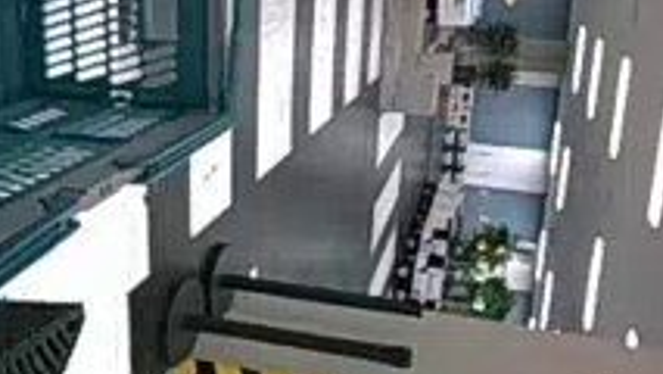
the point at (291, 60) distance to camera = 3.6 m
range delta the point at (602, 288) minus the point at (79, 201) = 7.8 m
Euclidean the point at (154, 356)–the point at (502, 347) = 1.5 m
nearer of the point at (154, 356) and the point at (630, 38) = the point at (154, 356)
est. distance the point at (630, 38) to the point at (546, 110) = 4.5 m
